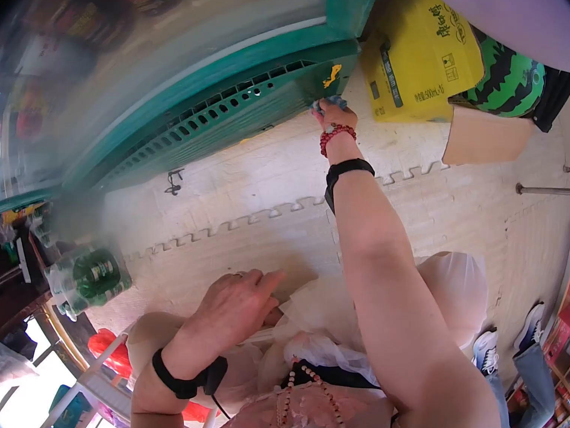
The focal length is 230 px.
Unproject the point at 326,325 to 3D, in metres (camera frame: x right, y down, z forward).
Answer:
(0.062, 0.171, 0.322)

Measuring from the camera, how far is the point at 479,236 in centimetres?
49.4

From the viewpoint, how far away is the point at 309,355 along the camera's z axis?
288mm

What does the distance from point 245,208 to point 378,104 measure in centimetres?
39.8

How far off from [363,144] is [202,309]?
47.3 cm

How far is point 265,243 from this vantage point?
57.3 cm

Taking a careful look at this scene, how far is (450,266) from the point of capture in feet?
0.640

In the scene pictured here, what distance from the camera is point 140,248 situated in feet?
2.016

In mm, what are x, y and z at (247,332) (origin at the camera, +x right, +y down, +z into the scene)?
(-45, 142, 250)

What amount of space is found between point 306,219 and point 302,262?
11.0cm

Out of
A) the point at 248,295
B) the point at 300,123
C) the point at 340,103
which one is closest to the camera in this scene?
the point at 248,295

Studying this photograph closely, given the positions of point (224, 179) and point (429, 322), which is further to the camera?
point (224, 179)

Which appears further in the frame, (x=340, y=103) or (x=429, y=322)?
(x=340, y=103)

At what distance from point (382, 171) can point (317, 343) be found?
40.8 centimetres

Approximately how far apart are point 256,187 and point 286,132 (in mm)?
150

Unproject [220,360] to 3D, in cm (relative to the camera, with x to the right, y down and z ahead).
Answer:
(-9.1, 20.2, 26.5)

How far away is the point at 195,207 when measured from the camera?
0.577m

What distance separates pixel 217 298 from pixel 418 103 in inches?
15.47

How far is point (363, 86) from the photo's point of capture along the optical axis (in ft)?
1.557

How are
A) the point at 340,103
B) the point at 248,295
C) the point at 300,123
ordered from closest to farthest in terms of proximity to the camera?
the point at 248,295
the point at 340,103
the point at 300,123

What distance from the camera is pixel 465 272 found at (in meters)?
0.180

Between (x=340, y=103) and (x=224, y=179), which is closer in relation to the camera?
(x=340, y=103)

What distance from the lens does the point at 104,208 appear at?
1.933 feet
